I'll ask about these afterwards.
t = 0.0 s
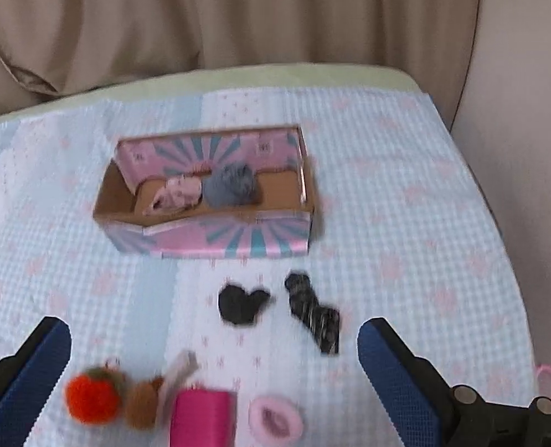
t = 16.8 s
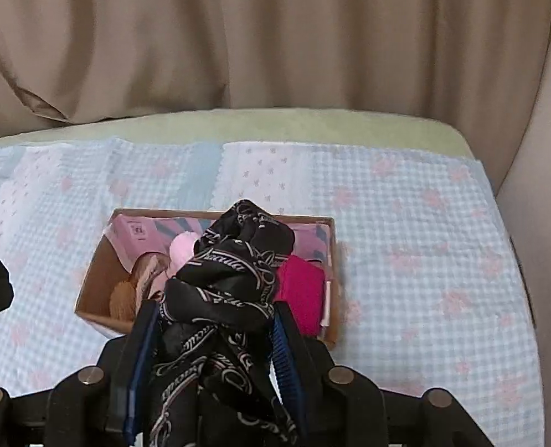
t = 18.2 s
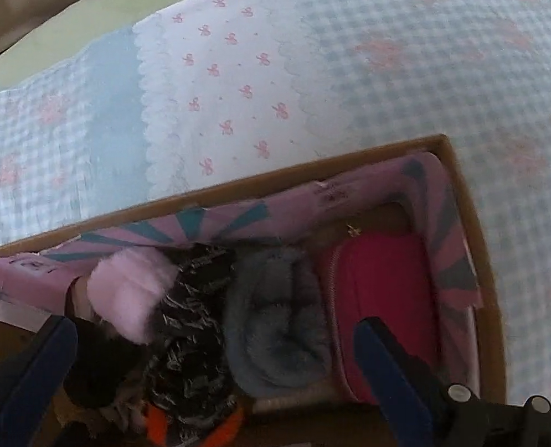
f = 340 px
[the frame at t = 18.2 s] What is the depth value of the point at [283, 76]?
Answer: Approx. 10.9 inches
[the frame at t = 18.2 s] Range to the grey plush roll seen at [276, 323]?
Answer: Approx. 7.0 inches
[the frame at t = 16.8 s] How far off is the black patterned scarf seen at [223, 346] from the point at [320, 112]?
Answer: Approx. 28.7 inches
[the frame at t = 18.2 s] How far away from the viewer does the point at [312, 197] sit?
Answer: Approx. 6.9 inches
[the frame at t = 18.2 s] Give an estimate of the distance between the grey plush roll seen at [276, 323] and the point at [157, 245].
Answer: Approx. 3.6 inches
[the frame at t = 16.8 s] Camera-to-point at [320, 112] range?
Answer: Approx. 29.5 inches
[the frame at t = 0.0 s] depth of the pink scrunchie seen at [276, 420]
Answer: Approx. 13.1 inches
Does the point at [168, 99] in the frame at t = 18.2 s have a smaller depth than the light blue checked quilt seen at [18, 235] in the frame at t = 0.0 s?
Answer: Yes
